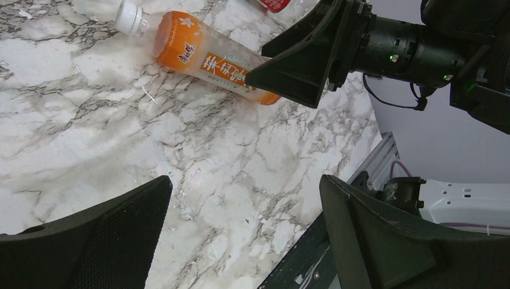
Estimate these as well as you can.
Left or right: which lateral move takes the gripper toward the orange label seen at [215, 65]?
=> left
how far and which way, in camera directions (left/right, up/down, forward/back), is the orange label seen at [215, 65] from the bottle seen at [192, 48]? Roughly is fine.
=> right: 21 millimeters, down: 11 millimeters and forward: 23 millimeters
